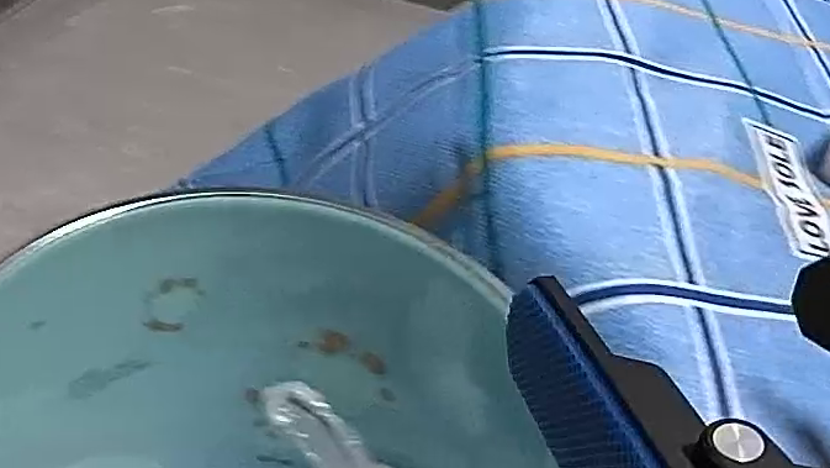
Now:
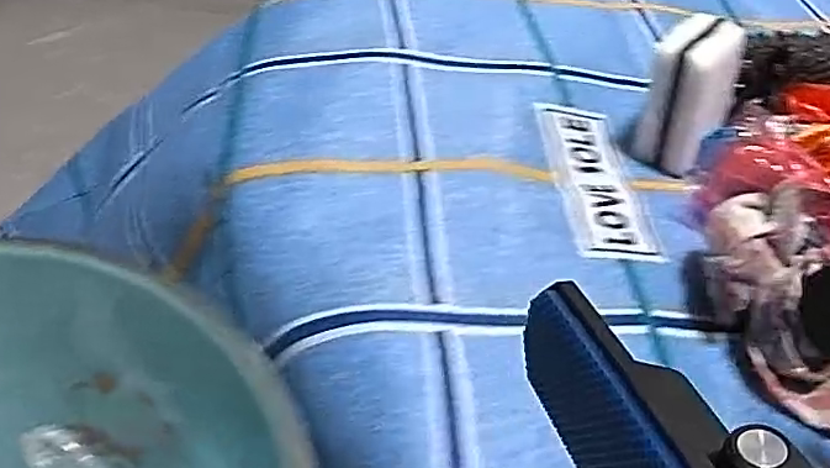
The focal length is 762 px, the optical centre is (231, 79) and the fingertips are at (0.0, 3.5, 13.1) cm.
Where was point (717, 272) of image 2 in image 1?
out of view
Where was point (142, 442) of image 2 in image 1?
[350, 407]
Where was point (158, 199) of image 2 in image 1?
[391, 170]
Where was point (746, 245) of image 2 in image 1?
out of view
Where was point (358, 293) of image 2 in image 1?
[626, 268]
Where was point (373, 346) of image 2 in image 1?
[645, 316]
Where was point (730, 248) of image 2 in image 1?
out of view
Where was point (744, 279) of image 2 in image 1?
out of view
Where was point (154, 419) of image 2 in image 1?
[376, 383]
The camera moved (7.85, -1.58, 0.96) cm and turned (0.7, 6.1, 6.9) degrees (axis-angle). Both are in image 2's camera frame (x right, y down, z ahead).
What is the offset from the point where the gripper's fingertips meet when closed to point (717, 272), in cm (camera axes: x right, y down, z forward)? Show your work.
In image 1: out of view, so can't triangulate
Depth by eye ≈ 21.3 cm
Right of the camera ≈ 16.4 cm
Down from the camera ≈ 6.5 cm
Offset = (right, down, depth) − fingertips = (16.4, 6.5, 21.3) − (0.0, 3.5, 13.1) = (16.4, 3.0, 8.2) cm
Would closing now pinch that exact spot? no
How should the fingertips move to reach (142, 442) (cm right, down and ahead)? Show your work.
In image 1: (350, 407)
Lens distortion: too large to triangulate
Depth by eye ≈ 31.4 cm
Right of the camera ≈ -4.0 cm
Down from the camera ≈ 16.4 cm
Offset = (right, down, depth) − fingertips = (-4.0, 16.4, 31.4) − (0.0, 3.5, 13.1) = (-4.0, 12.9, 18.3) cm
Would closing now pinch that exact spot? no
